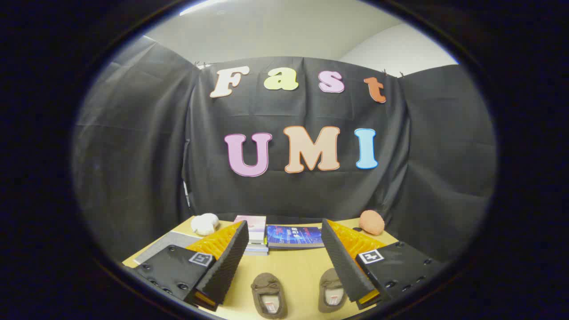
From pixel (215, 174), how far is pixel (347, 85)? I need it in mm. About 1174 mm apart.
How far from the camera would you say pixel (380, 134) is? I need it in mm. Roughly 884 mm.
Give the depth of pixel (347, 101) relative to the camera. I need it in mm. Close to 857 mm.
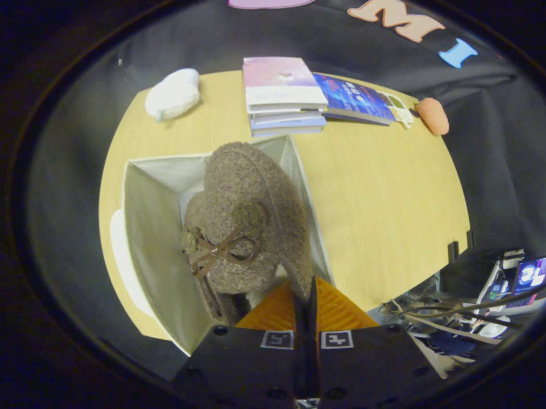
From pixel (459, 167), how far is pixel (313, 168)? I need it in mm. About 1151 mm apart.
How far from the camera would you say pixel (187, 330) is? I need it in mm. Roughly 173 mm.
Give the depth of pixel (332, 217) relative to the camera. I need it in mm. Close to 352 mm.
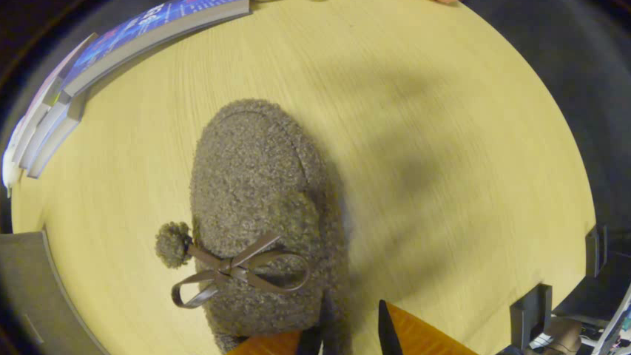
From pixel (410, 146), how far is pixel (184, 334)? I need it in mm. About 270 mm apart.
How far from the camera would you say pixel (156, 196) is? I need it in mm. Roughly 175 mm.
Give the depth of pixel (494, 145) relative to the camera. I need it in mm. Close to 191 mm.
